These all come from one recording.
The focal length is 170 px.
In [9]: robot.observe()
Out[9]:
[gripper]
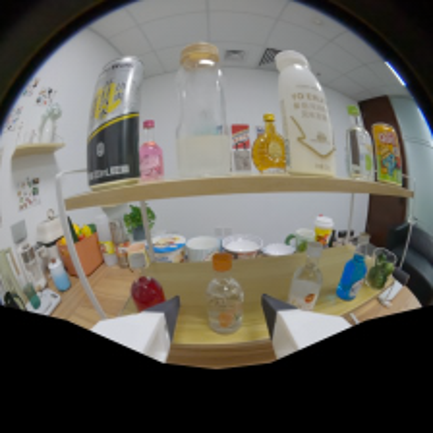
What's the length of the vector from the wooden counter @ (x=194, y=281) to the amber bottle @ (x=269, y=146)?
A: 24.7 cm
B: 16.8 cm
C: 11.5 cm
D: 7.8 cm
A

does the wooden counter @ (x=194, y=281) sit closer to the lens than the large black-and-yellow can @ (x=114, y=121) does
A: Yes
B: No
B

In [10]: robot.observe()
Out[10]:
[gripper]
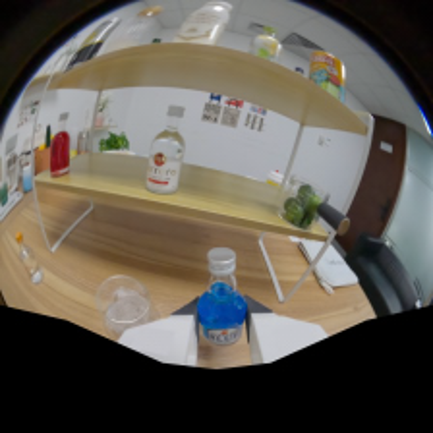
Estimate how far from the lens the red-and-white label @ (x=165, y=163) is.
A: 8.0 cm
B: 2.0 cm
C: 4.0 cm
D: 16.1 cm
D

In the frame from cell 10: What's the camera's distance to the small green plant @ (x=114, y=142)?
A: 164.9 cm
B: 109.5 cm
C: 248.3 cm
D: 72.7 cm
B

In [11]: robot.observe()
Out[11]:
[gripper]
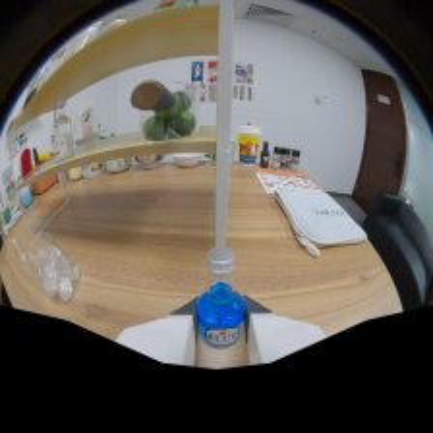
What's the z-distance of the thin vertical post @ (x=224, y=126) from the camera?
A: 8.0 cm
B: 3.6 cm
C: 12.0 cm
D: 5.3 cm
C

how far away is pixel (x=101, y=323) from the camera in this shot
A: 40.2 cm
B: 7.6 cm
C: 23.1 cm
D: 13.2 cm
D

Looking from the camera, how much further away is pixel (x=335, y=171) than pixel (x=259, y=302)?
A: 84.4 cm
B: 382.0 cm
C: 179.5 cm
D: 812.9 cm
C

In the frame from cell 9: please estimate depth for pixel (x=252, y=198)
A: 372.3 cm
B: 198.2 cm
B

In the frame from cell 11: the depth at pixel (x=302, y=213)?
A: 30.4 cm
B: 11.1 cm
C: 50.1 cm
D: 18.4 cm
A

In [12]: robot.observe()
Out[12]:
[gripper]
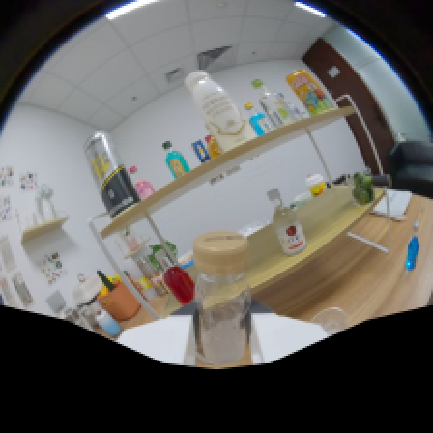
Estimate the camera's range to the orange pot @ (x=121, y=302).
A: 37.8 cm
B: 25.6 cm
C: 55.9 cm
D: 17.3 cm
C

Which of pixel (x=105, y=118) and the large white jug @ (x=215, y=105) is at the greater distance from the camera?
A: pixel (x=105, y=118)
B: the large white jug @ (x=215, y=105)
A

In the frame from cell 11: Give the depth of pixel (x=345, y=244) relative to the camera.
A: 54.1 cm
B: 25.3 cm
B

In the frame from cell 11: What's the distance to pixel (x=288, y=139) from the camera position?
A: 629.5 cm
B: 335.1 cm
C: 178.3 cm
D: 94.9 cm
C

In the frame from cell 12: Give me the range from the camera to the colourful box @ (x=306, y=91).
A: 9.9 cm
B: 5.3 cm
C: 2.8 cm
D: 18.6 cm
D

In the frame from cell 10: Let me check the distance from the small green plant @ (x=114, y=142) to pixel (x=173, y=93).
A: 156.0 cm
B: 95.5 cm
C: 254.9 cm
B

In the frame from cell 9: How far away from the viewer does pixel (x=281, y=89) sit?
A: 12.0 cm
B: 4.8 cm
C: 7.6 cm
A

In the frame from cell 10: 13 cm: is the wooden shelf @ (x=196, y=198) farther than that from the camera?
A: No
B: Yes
B

